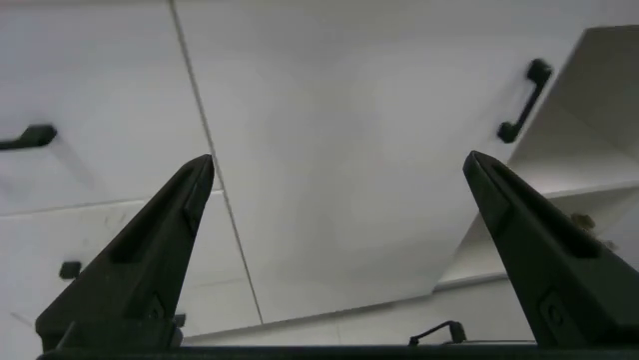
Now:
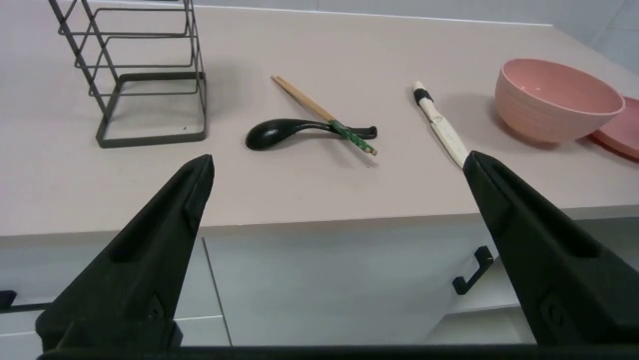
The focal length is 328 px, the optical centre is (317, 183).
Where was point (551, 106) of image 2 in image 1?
out of view
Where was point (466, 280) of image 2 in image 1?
[514, 122]
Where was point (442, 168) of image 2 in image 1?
out of view
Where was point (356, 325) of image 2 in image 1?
[383, 209]
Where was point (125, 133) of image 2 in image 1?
out of view
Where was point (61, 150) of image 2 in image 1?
out of view
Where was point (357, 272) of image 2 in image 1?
[380, 95]
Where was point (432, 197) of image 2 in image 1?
out of view
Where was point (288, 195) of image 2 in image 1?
out of view
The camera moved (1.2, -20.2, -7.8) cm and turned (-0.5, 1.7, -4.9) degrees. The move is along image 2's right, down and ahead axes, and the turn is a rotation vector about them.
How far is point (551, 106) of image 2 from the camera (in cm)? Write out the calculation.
In image 1: out of view, so can't triangulate
Depth ≈ 37.9 cm
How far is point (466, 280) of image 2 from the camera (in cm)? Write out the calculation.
In image 1: (514, 122)
Lens distortion: small
With the camera's turn undone = (514, 122) rotated by (0.5, -1.7, 4.9) degrees = (506, 137)
Disparity in y = 137 − 280 = -143 px
Pixels from centre = 137 − 183 = -46 px
Depth = (focal length × move down − pixels from centre × move ahead) / disparity = (328 × (-20.2) − (-46) × (-7.8)) / (-143) = (-6625.6 − 358.8) / (-143) = -6984.4 / (-143) = 48.8 cm
